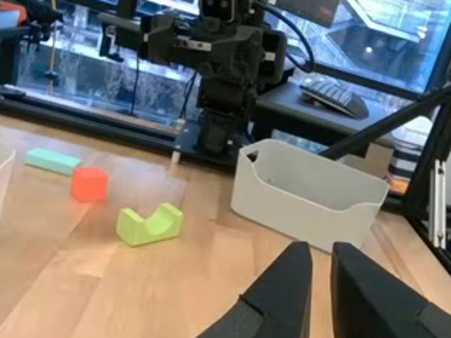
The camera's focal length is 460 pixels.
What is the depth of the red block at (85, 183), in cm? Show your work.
Physical size ~ 3.9 cm
Edge pixels: (72, 183), (107, 183)
Size in the image = 107 - 72 = 35 px
Distance from the camera = focal length * physical size / size in the image = 460 * 3.9 / 35 = 51.3 cm
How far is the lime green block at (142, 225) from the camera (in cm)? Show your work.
Physical size ~ 6.8 cm
Edge pixels: (118, 229), (181, 220)
Size in the image = sqrt((181 - 118)**2 + (229 - 220)**2) = 64 px
Distance from the camera = focal length * physical size / size in the image = 460 * 6.8 / 64 = 48.9 cm
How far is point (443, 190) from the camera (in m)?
0.78
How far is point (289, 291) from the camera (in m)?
0.08
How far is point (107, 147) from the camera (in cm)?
71.0
